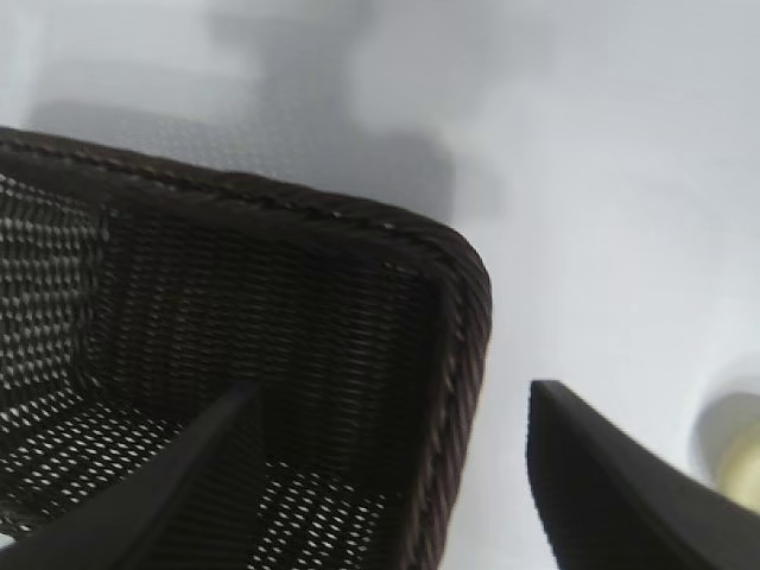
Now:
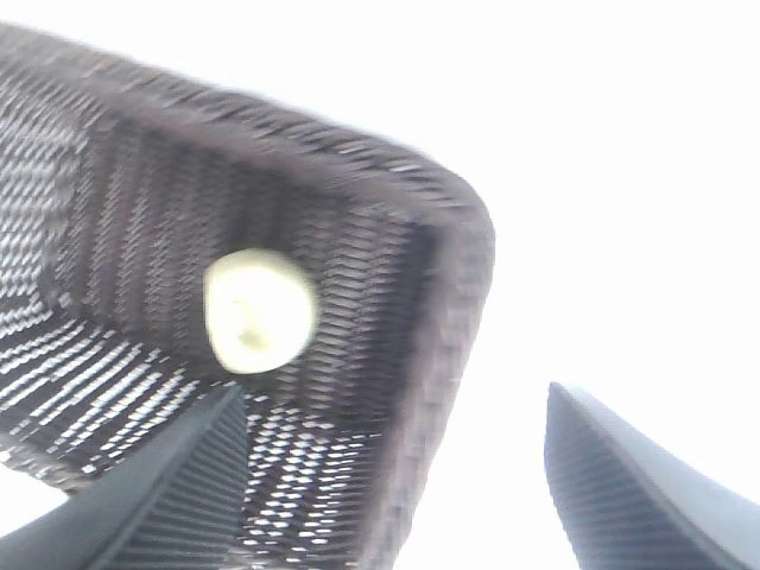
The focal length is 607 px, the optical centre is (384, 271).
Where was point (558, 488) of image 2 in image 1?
on the gripper
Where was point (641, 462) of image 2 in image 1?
on the gripper
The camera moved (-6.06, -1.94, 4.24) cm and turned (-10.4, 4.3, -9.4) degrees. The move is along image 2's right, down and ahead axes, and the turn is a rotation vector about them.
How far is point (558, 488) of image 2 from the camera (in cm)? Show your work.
In image 1: it moves with the camera, so can't triangulate
Depth ≈ 11.4 cm
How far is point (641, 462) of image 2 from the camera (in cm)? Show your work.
In image 1: it moves with the camera, so can't triangulate
Depth ≈ 8.7 cm
